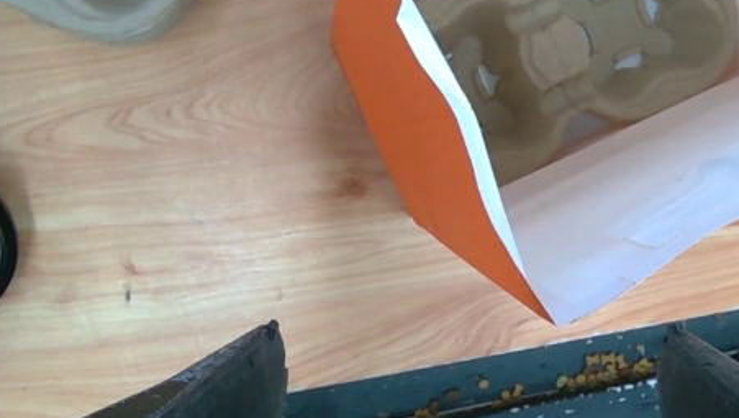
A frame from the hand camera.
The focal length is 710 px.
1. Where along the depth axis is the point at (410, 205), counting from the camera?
Estimated at 15.0 in.
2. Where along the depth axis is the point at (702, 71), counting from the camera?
Estimated at 15.3 in.
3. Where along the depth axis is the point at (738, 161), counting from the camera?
Estimated at 7.9 in.
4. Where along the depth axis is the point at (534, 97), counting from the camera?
Estimated at 15.2 in.
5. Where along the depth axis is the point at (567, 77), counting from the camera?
Estimated at 15.1 in.
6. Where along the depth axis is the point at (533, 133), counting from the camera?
Estimated at 15.3 in.
